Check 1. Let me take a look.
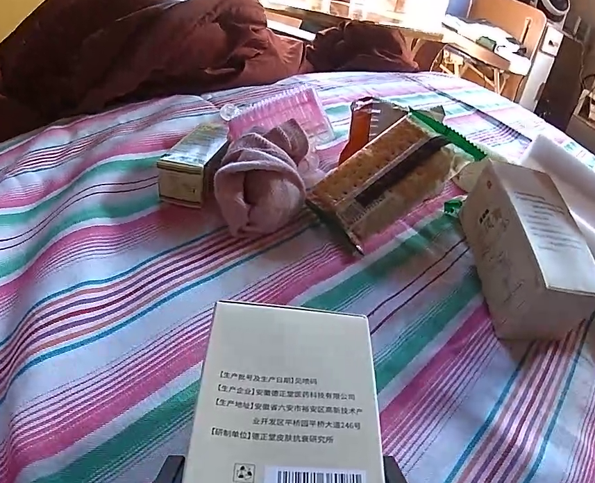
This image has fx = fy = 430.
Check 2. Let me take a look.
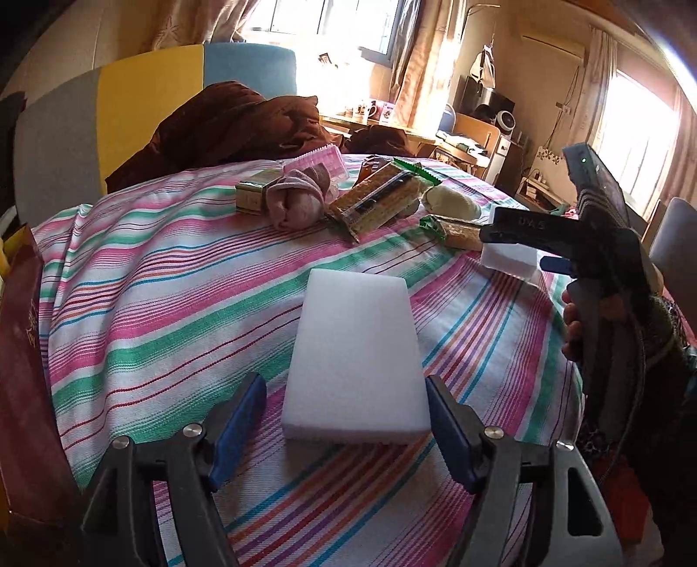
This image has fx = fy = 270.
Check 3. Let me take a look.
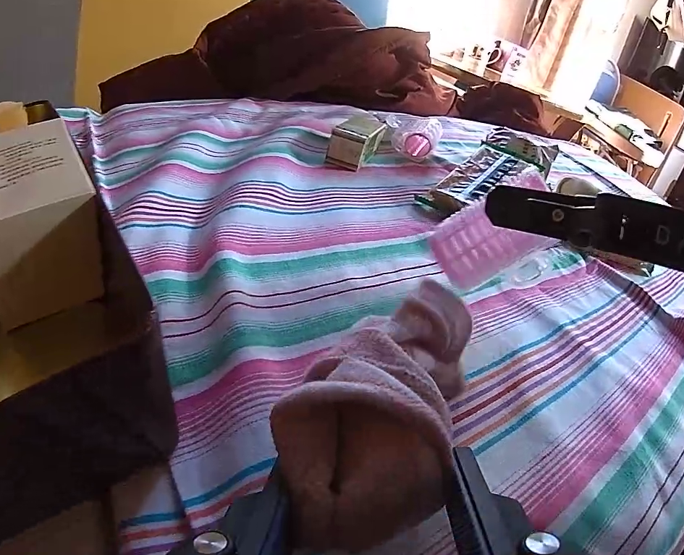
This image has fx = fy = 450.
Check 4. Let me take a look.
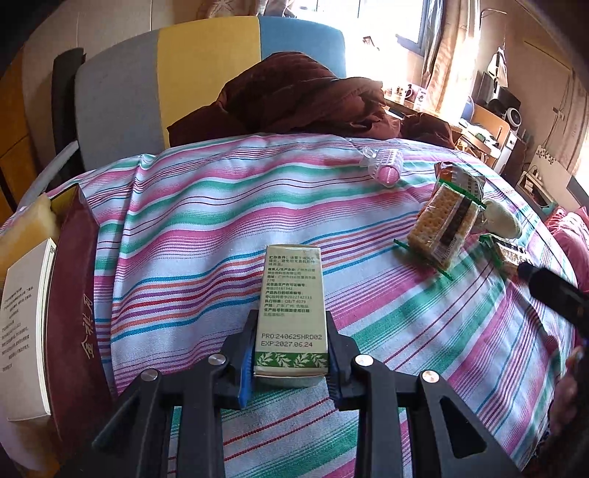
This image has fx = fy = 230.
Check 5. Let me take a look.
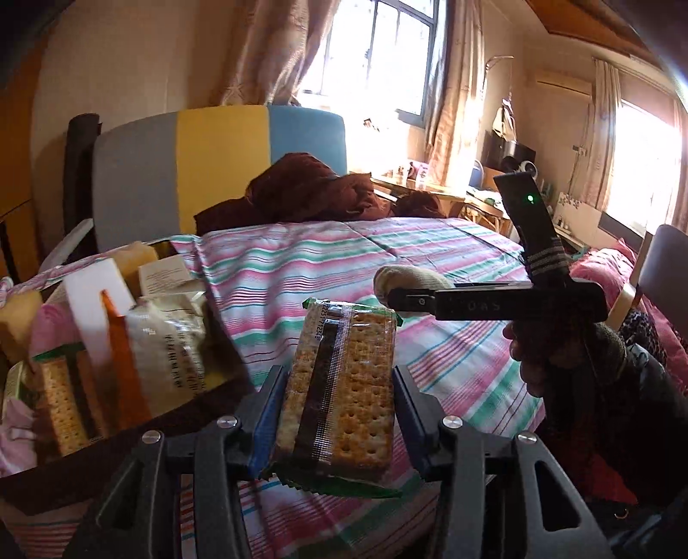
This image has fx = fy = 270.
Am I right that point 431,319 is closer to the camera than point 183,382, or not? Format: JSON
{"estimate": false}
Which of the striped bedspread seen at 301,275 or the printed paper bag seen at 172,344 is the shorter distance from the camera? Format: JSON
{"estimate": "printed paper bag"}
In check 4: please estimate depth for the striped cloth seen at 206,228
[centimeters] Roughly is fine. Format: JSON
{"estimate_cm": 17}
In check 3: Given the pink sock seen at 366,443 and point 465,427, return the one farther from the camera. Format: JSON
{"estimate": "point 465,427"}
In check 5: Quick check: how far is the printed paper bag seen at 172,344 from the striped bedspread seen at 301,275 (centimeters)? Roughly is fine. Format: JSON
{"estimate_cm": 23}
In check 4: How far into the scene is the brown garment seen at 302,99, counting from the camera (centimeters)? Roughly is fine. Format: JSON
{"estimate_cm": 28}
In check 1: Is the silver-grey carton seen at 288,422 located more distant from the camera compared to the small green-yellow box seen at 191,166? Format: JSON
{"estimate": false}
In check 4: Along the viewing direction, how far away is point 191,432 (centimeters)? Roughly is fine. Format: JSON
{"estimate_cm": 4}
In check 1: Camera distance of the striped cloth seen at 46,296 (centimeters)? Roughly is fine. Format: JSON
{"estimate_cm": 18}
